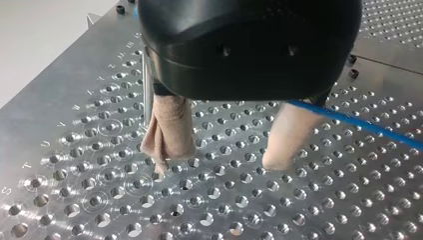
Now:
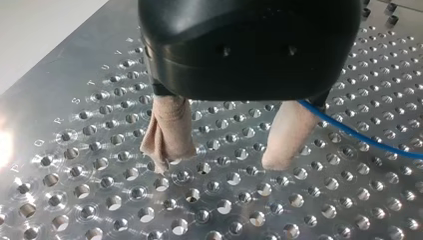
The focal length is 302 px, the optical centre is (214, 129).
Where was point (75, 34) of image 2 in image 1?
[13, 102]
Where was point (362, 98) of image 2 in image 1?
[326, 167]
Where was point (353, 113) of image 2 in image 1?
[317, 186]
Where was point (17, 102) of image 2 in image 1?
out of view
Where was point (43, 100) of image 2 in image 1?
out of view
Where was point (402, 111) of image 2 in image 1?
[366, 180]
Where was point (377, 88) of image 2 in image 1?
[340, 154]
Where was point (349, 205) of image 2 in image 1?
out of view
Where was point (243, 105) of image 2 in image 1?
[201, 184]
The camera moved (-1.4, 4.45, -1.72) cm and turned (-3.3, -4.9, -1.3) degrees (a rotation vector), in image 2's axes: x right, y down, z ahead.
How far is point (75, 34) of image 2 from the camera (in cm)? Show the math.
Match in image 1: (13, 102)
Lens distortion: small
Corrected for the turn = (13, 102) rotated by (3.3, 4.9, 1.3) degrees = (48, 82)
Disparity in y = 82 − 34 = 48 px
Pixels from centre = 82 − 129 = -47 px
Depth = (focal length × move down − pixels from centre × move ahead) / disparity = (302 × 4.45 − (-47) × (-1.72)) / 48 = (1343.9 − 80.84) / 48 = 1263.06 / 48 = 26.3 cm
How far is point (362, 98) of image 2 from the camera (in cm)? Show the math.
Match in image 1: (326, 167)
Lens distortion: small
Corrected for the turn = (326, 167) rotated by (3.3, 4.9, 1.3) degrees = (355, 153)
Disparity in y = 153 − 98 = 55 px
Pixels from centre = 153 − 129 = 24 px
Depth = (focal length × move down − pixels from centre × move ahead) / disparity = (302 × 4.45 − 24 × (-1.72)) / 55 = (1343.9 − (-41.28)) / 55 = 1385.18 / 55 = 25.2 cm
